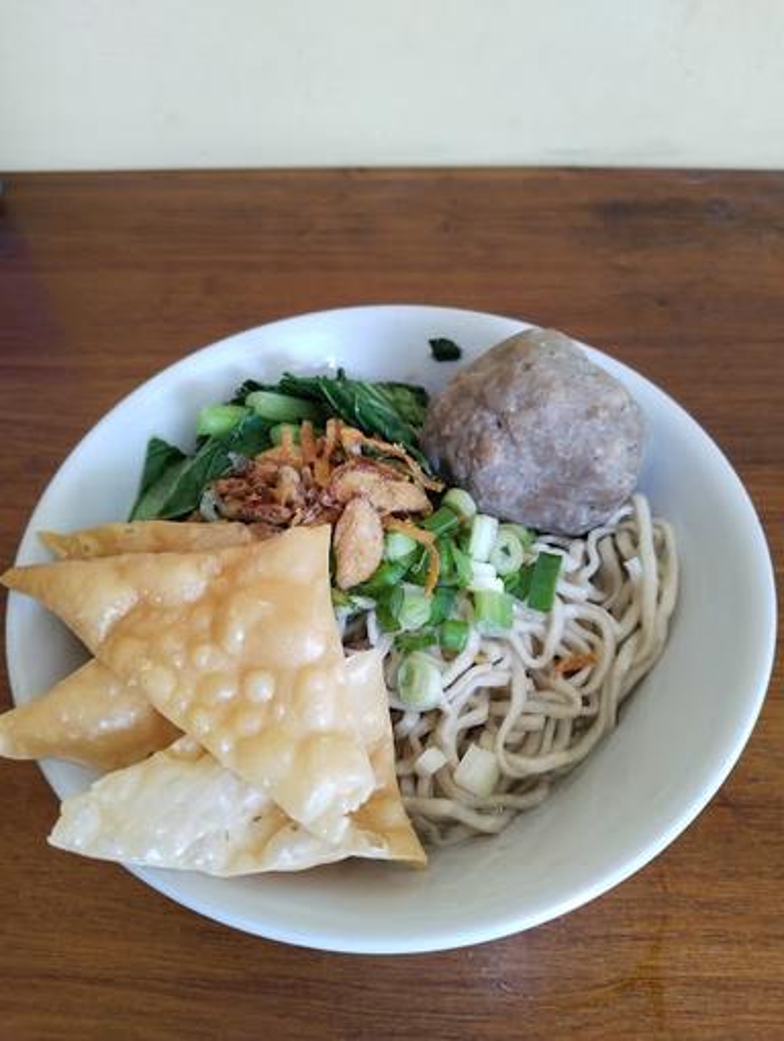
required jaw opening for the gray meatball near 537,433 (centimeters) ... 5.7
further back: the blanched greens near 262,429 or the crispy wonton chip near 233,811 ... blanched greens
